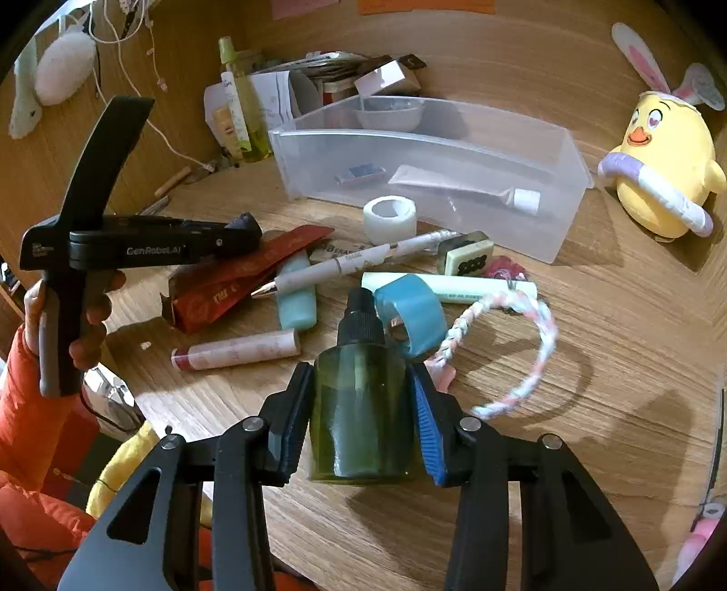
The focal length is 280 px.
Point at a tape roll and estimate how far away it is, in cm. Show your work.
Location: (390, 218)
Opposite edges: (363, 223), (416, 215)
Apparent span = √((416 − 363)² + (223 − 215)²) = 54 px
Real span ≈ 3.7 cm
Depth = focal length × real span ÷ apparent span = 280 × 3.7 ÷ 54 = 19.2 cm
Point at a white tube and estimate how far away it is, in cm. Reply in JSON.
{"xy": [460, 290], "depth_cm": 15.1}
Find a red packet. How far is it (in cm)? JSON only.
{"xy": [205, 290], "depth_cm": 16.0}
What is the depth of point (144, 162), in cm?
32.5
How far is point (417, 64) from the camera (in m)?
0.294
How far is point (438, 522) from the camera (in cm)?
8.8
